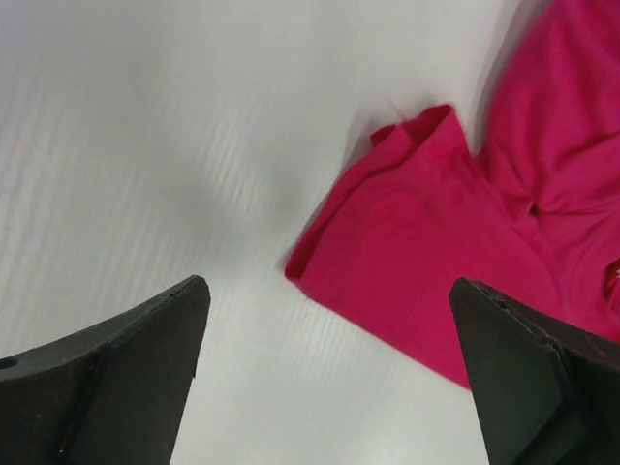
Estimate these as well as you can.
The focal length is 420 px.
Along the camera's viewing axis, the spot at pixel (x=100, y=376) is 3.2 inches out.
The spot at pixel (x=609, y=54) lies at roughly 7.7 inches from the camera.
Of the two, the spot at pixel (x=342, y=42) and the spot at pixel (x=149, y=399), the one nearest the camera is the spot at pixel (x=149, y=399).
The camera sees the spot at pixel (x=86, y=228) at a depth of 7.2 inches.
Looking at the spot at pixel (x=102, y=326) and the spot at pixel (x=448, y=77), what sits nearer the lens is the spot at pixel (x=102, y=326).
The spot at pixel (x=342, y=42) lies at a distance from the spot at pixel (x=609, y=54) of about 5.3 inches.
